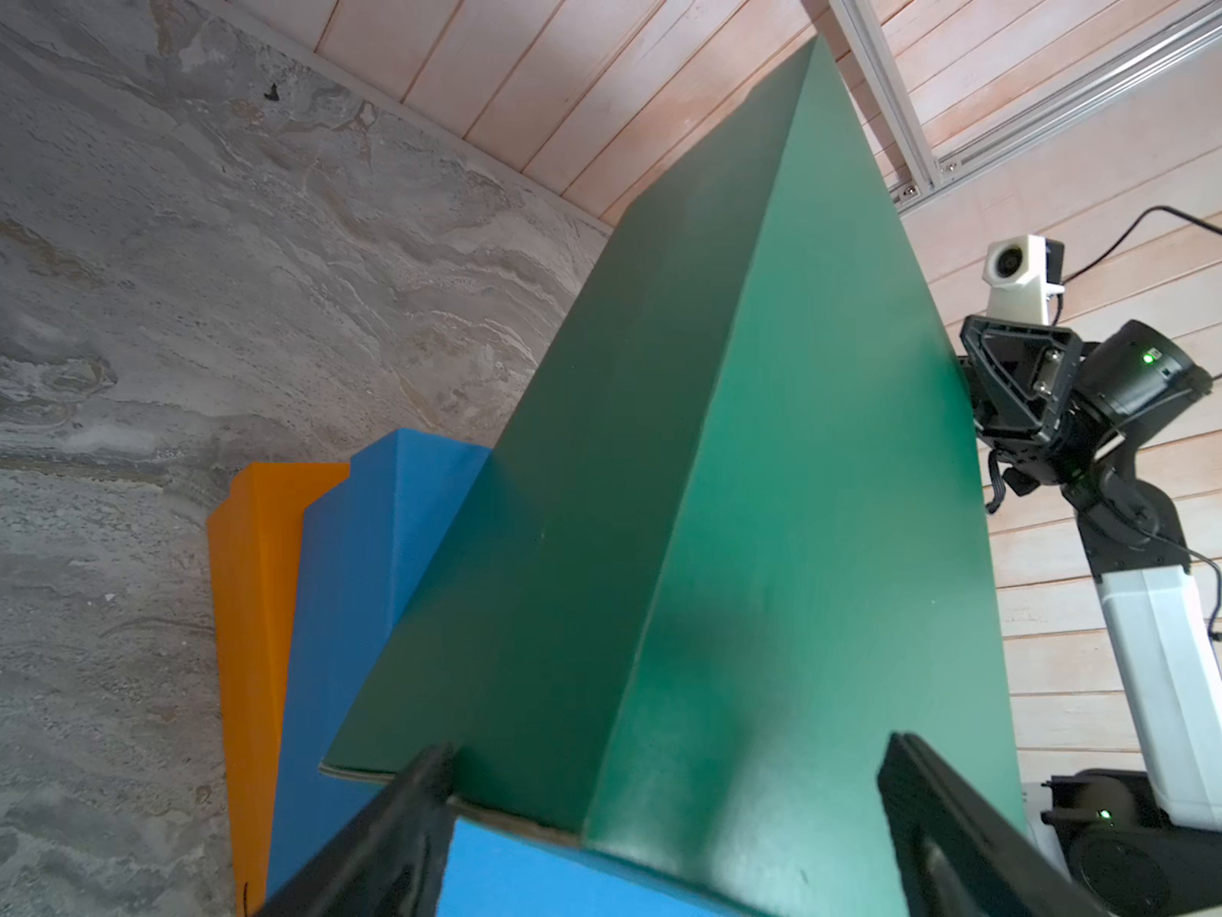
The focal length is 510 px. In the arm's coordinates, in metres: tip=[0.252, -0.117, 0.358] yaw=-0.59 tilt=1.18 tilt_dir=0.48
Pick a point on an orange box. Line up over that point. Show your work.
Orange box: at (255, 526)
Where the gripper would land: (674, 758)
Error right in the image ≈ -0.038 m
Error up in the image ≈ 0.090 m
Image right, in the arm's axes = (cos(yaw), sin(yaw)) = (cos(-0.59), sin(-0.59)) = (0.831, -0.556)
Image up, in the arm's axes = (-sin(yaw), cos(yaw)) = (0.556, 0.831)
Move = error right · image right + error up · image up = -0.038 · (0.831, -0.556) + 0.090 · (0.556, 0.831) = (0.018, 0.096) m
Goal = tip + move = (0.252, -0.117) + (0.018, 0.096) = (0.270, -0.021) m
Length of the move = √(0.018² + 0.096²) = 0.098 m
Lined up before the move (within 0.02 m)? 0.098 ≥ 0.02, so no
